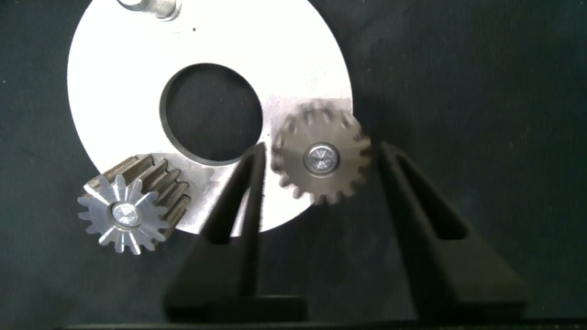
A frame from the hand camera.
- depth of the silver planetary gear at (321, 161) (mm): 119
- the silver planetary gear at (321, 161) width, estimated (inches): 1.6
